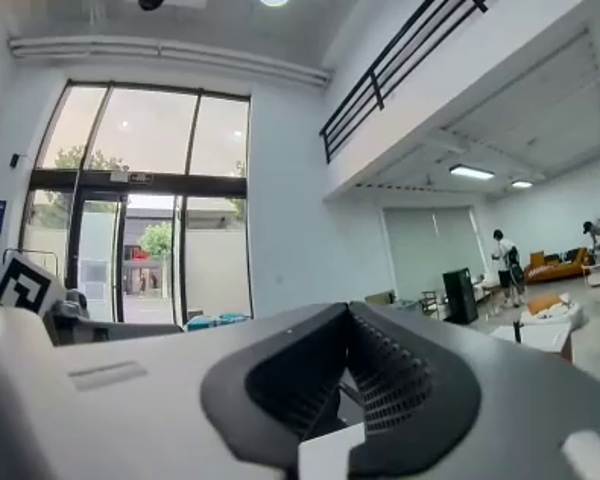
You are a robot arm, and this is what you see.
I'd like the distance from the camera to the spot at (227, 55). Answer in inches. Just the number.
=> 118.8
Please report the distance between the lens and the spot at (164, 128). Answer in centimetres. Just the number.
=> 334.4
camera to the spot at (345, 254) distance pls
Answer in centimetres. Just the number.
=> 364.5
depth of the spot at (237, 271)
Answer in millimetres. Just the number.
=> 3424
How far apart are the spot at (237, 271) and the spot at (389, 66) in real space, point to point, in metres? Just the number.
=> 3.441
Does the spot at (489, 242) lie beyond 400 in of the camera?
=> nope
